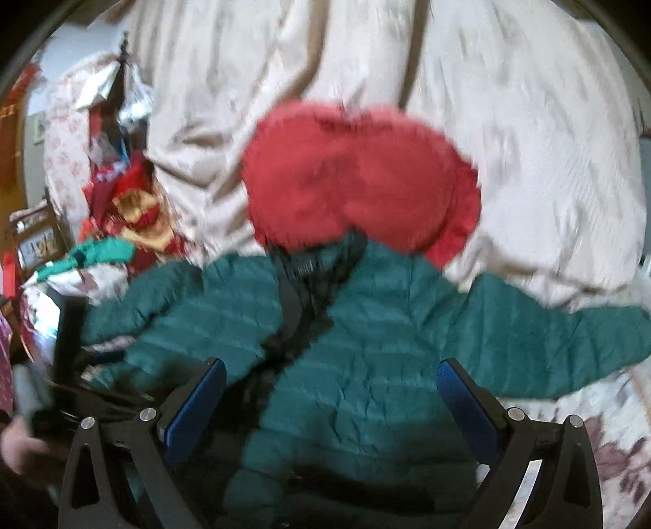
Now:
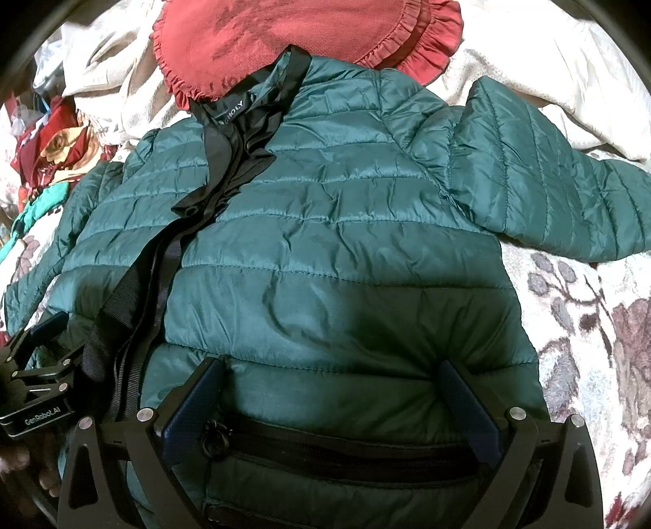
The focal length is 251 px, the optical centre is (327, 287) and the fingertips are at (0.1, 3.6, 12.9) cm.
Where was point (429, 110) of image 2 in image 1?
[441, 300]
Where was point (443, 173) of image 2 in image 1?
[439, 355]
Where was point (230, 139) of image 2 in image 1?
[300, 295]
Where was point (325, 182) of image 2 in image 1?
[365, 353]
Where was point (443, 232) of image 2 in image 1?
[429, 397]
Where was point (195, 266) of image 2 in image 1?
[286, 393]
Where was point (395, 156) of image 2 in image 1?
[411, 338]
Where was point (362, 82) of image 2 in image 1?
[400, 269]
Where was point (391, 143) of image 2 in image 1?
[411, 327]
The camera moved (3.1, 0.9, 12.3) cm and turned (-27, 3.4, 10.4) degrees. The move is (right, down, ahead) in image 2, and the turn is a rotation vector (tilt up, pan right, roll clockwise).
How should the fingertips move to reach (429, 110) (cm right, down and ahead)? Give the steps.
In image 1: (441, 300)
Lens distortion: too large to triangulate
Depth by eye ≈ 19.2 cm
Right of the camera ≈ 10.3 cm
Down from the camera ≈ -17.9 cm
Offset = (right, down, depth) − fingertips = (10.3, -17.9, 19.2) − (0.1, 3.6, 12.9) = (10.2, -21.5, 6.3) cm
Would closing now pinch that exact spot? no
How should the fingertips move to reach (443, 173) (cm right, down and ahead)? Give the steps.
In image 1: (439, 355)
Lens distortion: too large to triangulate
Depth by eye ≈ 16.3 cm
Right of the camera ≈ 8.9 cm
Down from the camera ≈ -8.7 cm
Offset = (right, down, depth) − fingertips = (8.9, -8.7, 16.3) − (0.1, 3.6, 12.9) = (8.8, -12.3, 3.4) cm
Would closing now pinch that exact spot? no
